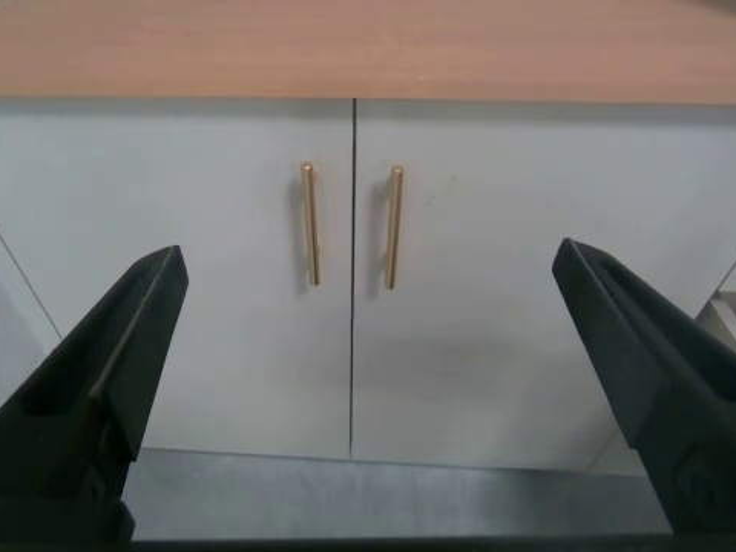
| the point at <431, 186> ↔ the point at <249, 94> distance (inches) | 7.0 |
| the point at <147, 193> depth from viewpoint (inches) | 18.0 |
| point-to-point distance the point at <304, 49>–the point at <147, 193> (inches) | 7.8 |
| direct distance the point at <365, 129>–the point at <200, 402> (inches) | 19.0 |
